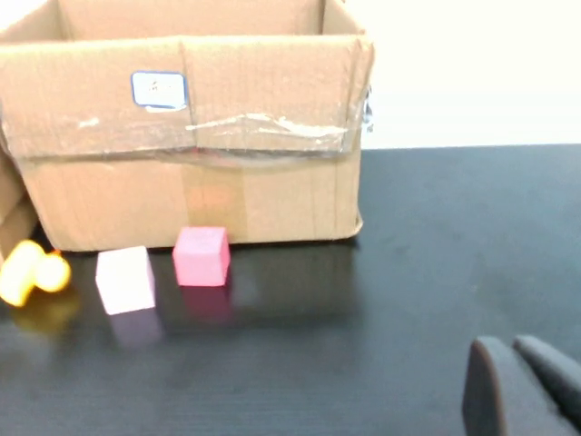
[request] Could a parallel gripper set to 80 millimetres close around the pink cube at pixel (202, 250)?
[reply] yes
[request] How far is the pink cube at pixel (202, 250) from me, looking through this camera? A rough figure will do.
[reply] about 443 millimetres
